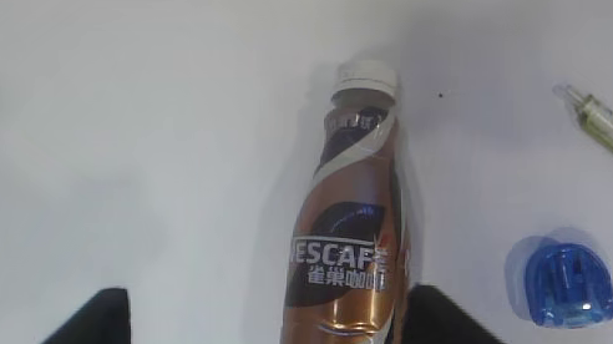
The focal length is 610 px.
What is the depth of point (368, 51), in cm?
34.7
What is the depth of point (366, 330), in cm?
26.5
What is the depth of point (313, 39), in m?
0.353
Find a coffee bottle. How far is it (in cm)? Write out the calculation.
Pixel: (349, 252)
Edge pixels: (294, 226), (406, 234)
Apparent span = sqrt((406 - 294)^2 + (234 - 226)^2) = 112 px
Real span ≈ 5.2 cm
Depth = focal length * real span / apparent span = 610 * 5.2 / 112 = 28.3 cm
